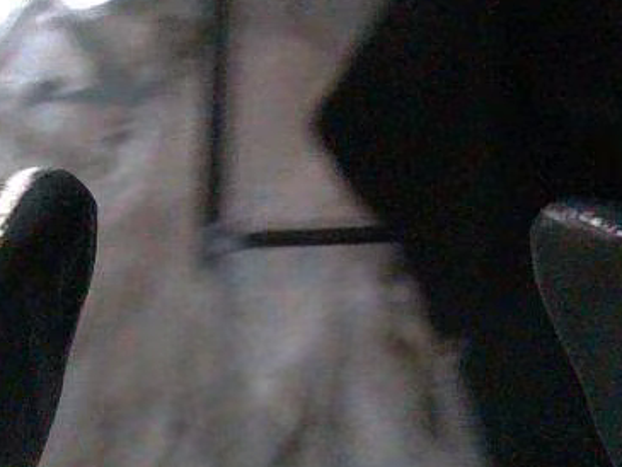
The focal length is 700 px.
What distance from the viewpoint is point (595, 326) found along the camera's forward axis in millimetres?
89

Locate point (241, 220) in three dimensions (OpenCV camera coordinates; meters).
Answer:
(-0.098, -0.019, 0.967)

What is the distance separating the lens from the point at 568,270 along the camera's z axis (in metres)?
0.095

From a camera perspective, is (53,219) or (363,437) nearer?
(53,219)

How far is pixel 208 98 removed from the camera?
77.4 centimetres

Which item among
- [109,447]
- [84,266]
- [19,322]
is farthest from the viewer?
[109,447]

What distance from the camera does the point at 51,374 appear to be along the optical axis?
0.086m

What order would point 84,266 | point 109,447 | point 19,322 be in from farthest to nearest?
point 109,447 → point 84,266 → point 19,322

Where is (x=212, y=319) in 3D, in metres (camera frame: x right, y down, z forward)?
(-0.122, 0.105, 0.863)

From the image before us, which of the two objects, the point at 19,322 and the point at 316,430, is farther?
the point at 316,430

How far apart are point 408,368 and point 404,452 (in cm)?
10.6

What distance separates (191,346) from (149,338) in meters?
0.052

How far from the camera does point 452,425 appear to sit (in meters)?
0.852

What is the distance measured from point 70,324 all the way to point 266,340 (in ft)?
2.551

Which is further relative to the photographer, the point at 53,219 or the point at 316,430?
the point at 316,430

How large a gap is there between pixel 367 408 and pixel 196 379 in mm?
203

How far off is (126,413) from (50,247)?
740 millimetres

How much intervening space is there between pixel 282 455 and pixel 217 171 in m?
0.328

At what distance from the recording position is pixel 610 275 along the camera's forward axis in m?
0.086

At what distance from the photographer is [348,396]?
844 millimetres

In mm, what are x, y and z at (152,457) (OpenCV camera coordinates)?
(-169, 237, 751)

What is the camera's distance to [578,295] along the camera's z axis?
0.093 metres

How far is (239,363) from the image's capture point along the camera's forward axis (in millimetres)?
837
